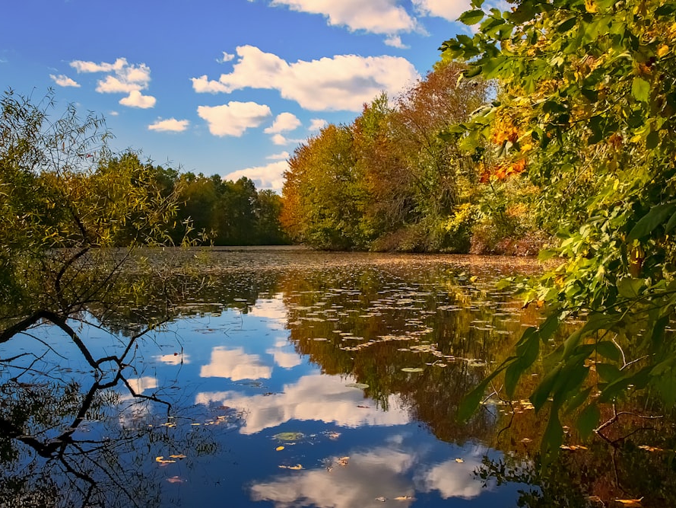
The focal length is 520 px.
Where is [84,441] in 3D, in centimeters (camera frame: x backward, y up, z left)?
(-452, -165, 224)

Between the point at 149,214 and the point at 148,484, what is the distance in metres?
3.72

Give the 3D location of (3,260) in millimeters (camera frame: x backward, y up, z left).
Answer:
(-5526, -75, 3635)

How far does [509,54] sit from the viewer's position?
2083 millimetres

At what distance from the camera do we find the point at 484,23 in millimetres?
1864

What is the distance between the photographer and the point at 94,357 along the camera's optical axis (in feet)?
25.3

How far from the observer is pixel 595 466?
398cm

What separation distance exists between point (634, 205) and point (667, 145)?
1.21ft

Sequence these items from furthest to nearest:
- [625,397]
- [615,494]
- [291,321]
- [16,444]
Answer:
1. [291,321]
2. [16,444]
3. [615,494]
4. [625,397]

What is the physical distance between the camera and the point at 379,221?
3826cm

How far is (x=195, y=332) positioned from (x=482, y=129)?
8234mm

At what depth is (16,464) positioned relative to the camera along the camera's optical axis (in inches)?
158

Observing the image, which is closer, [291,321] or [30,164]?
[30,164]

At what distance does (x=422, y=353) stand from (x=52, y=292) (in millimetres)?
5027

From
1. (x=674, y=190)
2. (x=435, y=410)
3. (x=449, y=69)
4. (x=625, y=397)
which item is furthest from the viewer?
(x=449, y=69)

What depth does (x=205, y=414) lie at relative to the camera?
519 cm

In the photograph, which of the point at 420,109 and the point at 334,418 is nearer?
the point at 334,418

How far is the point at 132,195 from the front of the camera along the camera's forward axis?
254 inches

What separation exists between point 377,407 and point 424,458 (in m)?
1.25

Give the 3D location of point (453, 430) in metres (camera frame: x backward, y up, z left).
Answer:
(-4.79, -1.62, -1.06)

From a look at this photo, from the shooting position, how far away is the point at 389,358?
7.29 metres

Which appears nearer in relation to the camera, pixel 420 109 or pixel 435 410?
pixel 435 410

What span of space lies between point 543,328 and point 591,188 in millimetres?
6221
